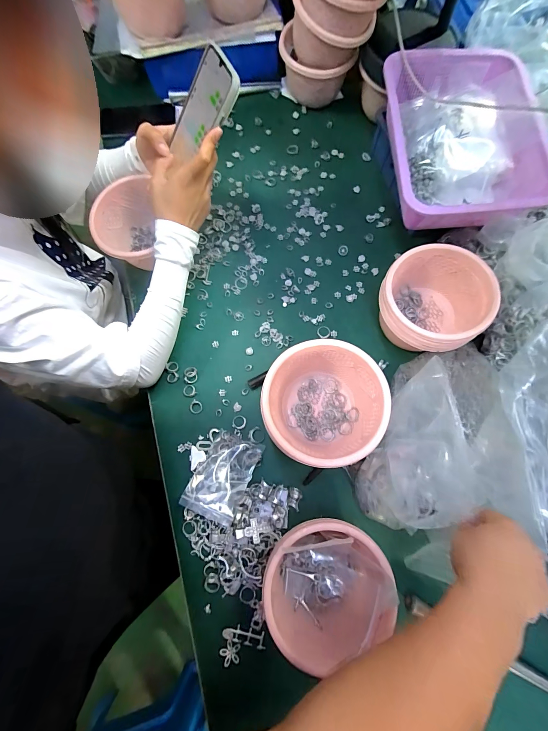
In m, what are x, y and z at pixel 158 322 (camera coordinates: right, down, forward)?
(-0.167, -0.061, 0.439)

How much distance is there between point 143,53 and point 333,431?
777 millimetres

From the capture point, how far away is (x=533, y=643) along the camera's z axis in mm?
392

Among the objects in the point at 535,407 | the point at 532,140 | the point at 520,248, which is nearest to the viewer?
the point at 535,407

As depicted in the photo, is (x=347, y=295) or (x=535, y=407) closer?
(x=535, y=407)

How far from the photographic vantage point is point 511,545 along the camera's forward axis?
0.854ft

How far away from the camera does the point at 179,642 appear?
1.012 m

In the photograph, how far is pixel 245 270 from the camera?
0.563m

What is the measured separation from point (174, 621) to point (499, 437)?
1.232 metres

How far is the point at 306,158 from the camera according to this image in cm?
63.2

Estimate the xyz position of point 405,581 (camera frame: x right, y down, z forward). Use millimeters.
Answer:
(182, 301, 405)

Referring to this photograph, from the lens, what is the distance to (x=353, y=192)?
0.613 m

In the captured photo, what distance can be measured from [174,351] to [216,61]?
391mm

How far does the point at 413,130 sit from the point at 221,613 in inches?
32.19

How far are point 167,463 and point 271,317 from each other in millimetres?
295

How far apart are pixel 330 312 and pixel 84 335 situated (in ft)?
1.248

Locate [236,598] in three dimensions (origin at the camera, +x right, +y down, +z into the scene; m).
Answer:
(-0.052, 0.328, 0.414)

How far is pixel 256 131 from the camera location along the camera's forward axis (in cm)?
65.7

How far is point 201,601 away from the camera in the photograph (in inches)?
16.25

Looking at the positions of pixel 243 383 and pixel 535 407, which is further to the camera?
pixel 243 383

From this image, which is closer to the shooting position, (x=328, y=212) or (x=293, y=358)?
(x=293, y=358)

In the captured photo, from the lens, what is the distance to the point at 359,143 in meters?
0.642

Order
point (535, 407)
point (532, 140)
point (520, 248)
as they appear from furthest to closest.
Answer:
point (532, 140), point (520, 248), point (535, 407)
